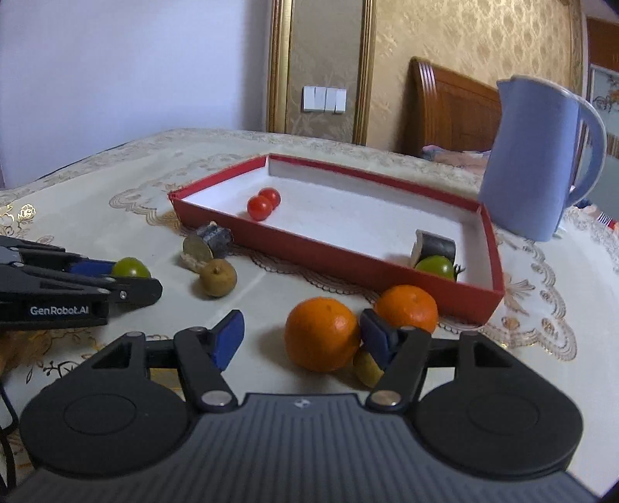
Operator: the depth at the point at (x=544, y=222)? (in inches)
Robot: Around 12.3 in.
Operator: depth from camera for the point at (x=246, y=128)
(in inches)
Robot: Around 42.0 in.
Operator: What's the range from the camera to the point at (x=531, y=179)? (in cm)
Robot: Around 30.2 cm.
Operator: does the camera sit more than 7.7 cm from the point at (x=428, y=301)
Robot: Yep.
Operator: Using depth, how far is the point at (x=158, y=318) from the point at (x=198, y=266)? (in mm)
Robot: Around 61 mm.
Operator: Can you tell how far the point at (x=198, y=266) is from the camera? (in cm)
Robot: Around 23.1 cm.
